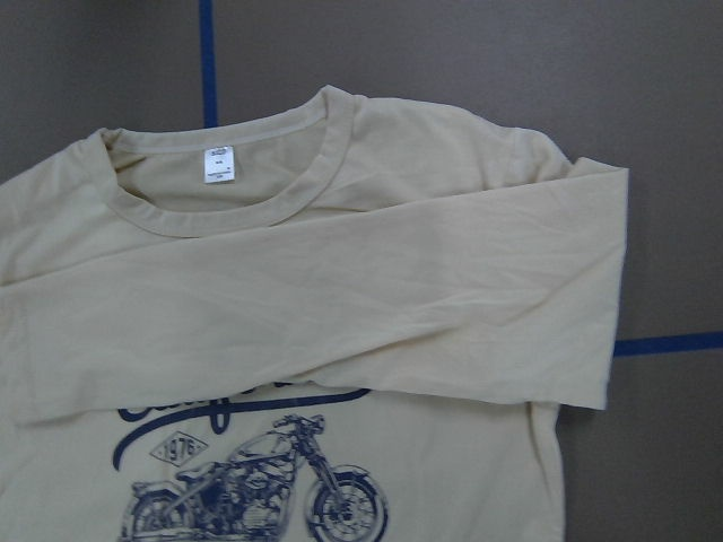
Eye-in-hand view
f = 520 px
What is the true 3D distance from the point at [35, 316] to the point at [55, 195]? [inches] My estimate is 3.4in.
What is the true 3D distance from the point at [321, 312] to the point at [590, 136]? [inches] My estimate is 8.3in.
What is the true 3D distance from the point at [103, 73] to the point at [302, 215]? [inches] My estimate is 7.5in.
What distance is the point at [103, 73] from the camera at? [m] The point at [103, 73] sits about 0.390m away.
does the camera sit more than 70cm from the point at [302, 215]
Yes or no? No.
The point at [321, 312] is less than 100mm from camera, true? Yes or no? No.
